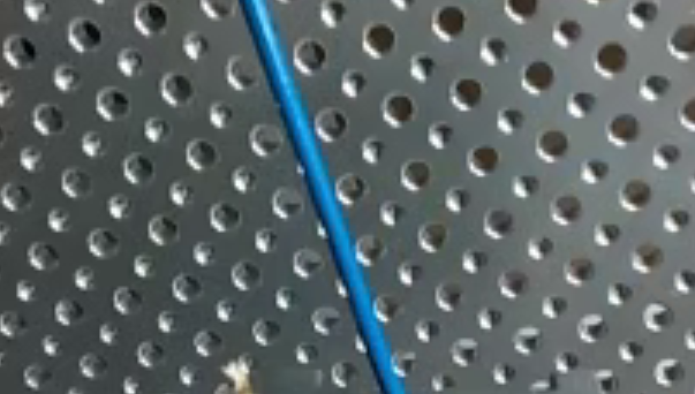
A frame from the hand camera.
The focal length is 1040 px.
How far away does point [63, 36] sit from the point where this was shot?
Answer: approximately 30 centimeters
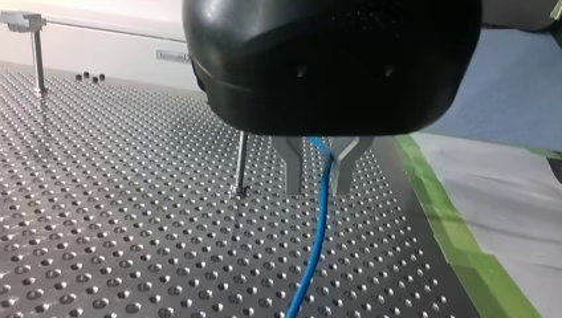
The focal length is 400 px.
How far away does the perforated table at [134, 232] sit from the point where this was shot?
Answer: approximately 32 centimeters
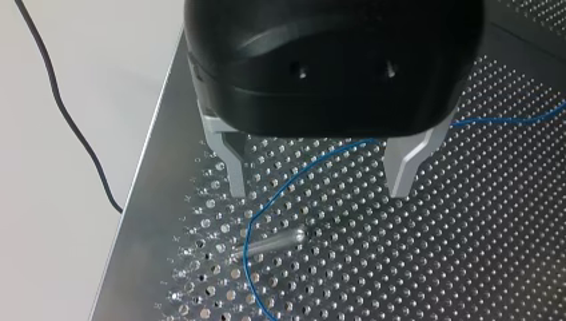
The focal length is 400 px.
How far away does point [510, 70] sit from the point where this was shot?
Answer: approximately 64 centimeters
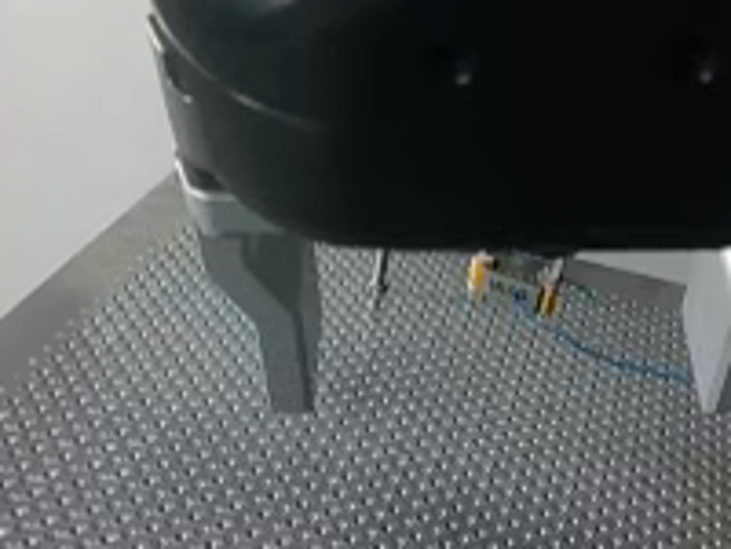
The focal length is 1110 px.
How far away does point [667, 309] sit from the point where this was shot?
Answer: approximately 105 centimeters
